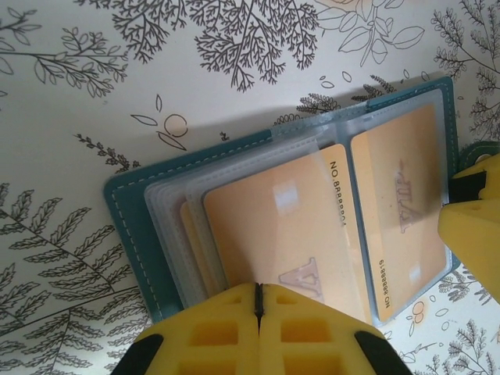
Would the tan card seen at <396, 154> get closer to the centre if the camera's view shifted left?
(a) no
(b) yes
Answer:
(a)
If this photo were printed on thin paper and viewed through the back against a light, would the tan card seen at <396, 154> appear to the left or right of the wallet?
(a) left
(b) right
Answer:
(a)
